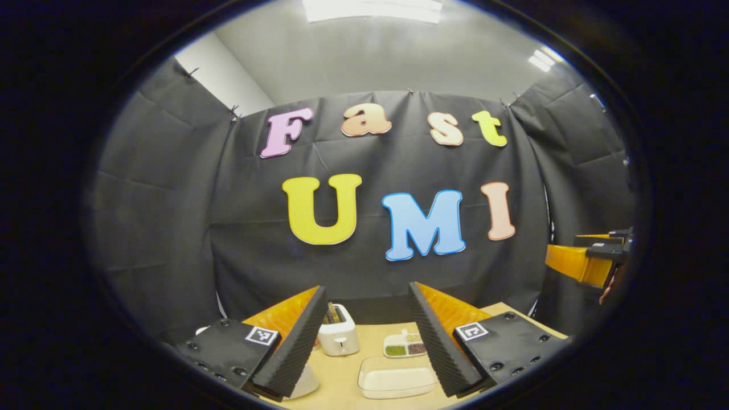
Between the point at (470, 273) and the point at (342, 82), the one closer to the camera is the point at (470, 273).
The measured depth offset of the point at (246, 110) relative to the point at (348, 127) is 619mm.
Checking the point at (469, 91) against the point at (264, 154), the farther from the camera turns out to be the point at (469, 91).
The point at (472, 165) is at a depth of 746mm.
